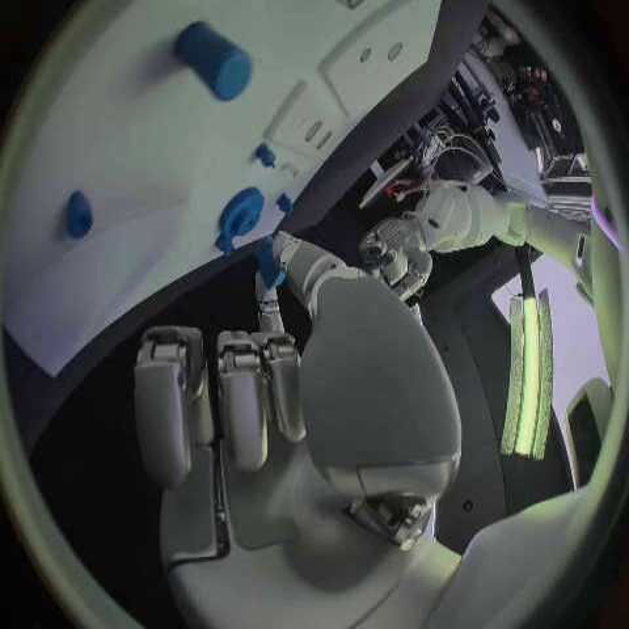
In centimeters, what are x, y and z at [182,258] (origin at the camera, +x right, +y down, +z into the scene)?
(-14.6, -5.1, 16.8)

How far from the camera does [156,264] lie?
0.132 metres

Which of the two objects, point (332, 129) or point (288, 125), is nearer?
point (288, 125)

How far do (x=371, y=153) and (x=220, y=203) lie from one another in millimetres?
439

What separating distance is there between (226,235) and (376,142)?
397 mm

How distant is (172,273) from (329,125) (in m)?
0.233

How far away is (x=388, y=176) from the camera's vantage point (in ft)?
3.882

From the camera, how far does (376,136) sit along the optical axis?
305 millimetres

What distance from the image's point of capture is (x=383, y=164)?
4.057ft

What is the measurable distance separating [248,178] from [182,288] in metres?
0.172

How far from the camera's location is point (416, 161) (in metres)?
1.047

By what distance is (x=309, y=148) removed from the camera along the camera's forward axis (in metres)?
0.182

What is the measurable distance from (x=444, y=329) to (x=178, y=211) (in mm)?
2450

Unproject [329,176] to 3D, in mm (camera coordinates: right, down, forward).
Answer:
(42, -242, 342)

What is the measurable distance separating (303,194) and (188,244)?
0.800 feet

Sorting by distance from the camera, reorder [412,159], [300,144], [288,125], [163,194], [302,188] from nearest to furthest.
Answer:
[163,194]
[288,125]
[300,144]
[302,188]
[412,159]

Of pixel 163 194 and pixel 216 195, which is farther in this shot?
pixel 216 195

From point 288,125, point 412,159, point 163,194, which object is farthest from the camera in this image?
point 412,159

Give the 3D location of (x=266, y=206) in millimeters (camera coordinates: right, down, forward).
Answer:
(-66, -131, 245)

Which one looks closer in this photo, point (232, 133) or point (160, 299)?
point (232, 133)

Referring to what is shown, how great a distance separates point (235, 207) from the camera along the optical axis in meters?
0.166

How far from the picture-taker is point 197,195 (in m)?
0.119

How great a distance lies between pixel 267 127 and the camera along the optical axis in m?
0.118
